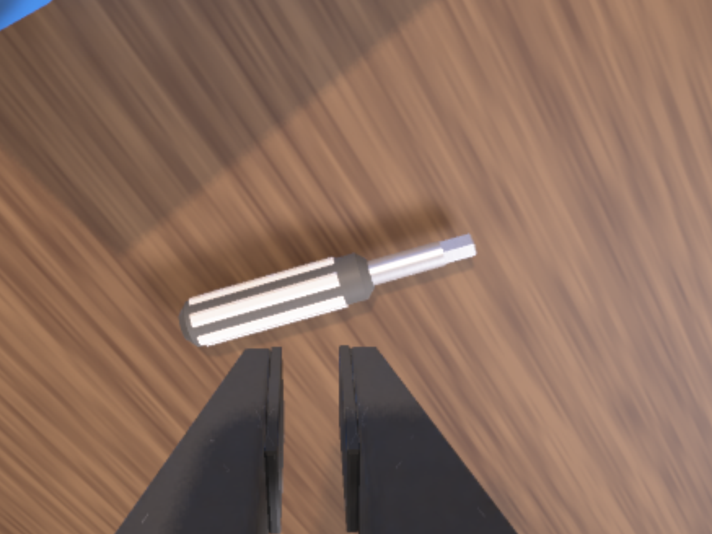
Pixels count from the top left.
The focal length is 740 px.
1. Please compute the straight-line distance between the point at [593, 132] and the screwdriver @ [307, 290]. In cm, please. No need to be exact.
Around 10 cm
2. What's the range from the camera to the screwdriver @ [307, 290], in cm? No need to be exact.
Around 23 cm
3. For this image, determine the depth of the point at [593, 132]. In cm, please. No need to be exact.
Around 23 cm
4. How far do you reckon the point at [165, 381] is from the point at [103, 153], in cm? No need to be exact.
Around 9 cm
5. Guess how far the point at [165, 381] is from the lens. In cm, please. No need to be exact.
Around 26 cm
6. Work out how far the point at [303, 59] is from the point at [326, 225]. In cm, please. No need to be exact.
Around 5 cm
